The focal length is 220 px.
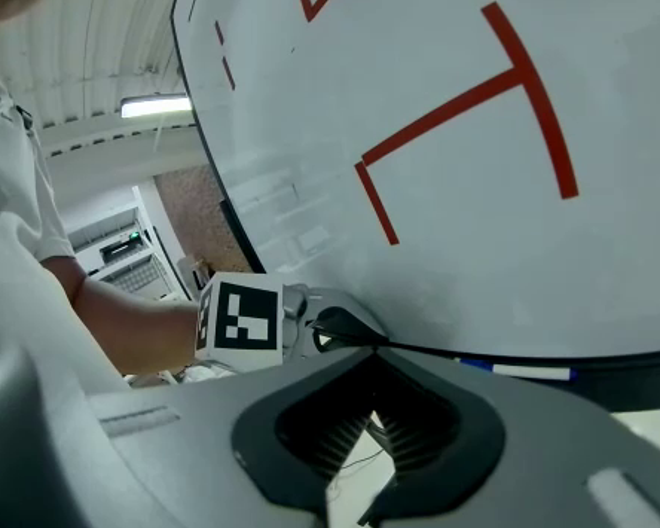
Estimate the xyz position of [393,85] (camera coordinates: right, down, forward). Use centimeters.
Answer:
(3.9, -12.5, 12.4)

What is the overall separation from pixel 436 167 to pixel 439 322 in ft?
0.50

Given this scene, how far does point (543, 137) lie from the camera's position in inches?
3.00

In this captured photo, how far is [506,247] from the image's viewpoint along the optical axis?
0.410 feet

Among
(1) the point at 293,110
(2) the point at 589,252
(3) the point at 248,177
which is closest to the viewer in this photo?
(2) the point at 589,252

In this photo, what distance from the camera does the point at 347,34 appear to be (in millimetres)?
123

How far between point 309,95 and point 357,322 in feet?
0.81

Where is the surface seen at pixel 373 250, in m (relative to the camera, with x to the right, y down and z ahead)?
(0.044, -0.013, 0.223)

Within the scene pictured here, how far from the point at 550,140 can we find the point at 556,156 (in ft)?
0.03

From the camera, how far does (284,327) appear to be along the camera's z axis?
8.54 inches

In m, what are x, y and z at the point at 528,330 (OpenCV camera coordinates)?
(0.159, 0.062, 0.139)

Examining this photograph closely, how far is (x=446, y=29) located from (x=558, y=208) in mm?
132

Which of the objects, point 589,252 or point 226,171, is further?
point 226,171

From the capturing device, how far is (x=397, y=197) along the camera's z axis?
0.17 metres

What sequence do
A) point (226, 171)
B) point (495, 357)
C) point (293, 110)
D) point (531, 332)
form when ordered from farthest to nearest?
point (226, 171) > point (293, 110) > point (495, 357) > point (531, 332)

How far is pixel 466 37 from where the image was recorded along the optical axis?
0.246 feet

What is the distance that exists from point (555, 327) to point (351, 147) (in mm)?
228

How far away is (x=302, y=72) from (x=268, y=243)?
0.943 feet

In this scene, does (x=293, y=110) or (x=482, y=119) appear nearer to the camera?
(x=482, y=119)

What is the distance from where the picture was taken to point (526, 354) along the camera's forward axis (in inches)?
5.90

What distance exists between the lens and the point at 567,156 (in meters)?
0.07

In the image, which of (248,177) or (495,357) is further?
(248,177)

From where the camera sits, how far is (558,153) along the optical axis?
7.4cm
